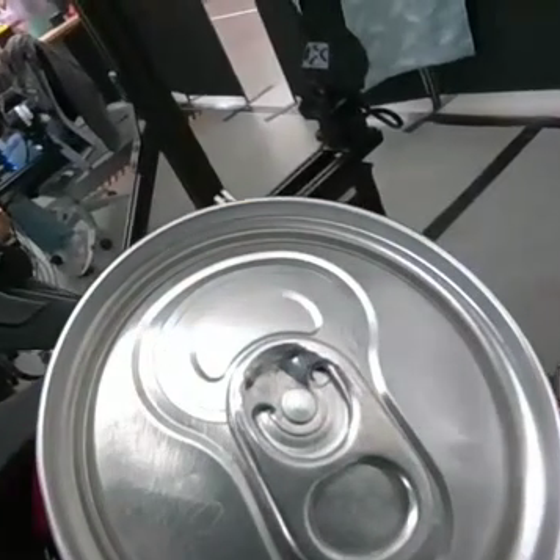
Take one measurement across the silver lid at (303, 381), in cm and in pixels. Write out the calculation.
True size ≈ 6.3 cm
Edge pixels: (47, 381), (546, 381)
Size in pixels = 546 − 47 = 499 px
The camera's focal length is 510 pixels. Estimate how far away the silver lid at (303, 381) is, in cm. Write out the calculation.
Depth = focal length × true size ÷ size in pixels = 510 × 6.3 ÷ 499 = 6.4 cm
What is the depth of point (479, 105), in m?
1.971
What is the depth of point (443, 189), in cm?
174.3
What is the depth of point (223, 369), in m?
0.067
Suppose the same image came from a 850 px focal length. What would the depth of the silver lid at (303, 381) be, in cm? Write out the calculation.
Depth = focal length × true size ÷ size in pixels = 850 × 6.3 ÷ 499 = 10.7 cm
